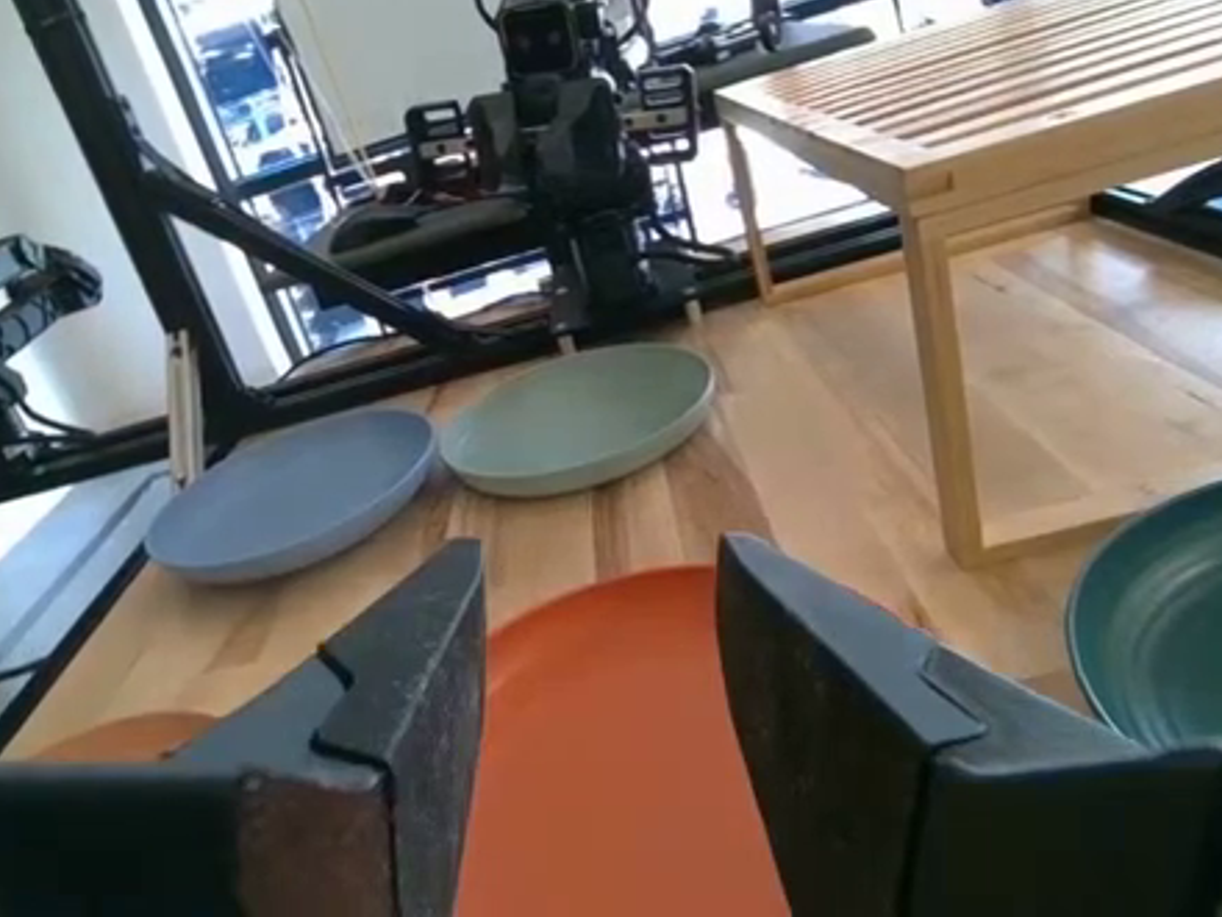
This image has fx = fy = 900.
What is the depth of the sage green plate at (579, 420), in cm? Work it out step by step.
Actual size ≈ 18.0 cm
Opposite edges: (449, 465), (712, 377)
Size in pixels = √((712 − 449)² + (465 − 377)²) = 277 px
Distance = focal length × actual size / size in pixels = 900 × 18.0 / 277 = 58.5 cm
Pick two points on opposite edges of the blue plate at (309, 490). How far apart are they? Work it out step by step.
Actual size ≈ 19.3 cm
Opposite edges: (152, 553), (435, 447)
Size in pixels = √((435 − 152)² + (553 − 447)²) = 302 px
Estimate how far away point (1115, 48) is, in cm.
37.9
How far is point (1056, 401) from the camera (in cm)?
46.4
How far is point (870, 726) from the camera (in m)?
0.068
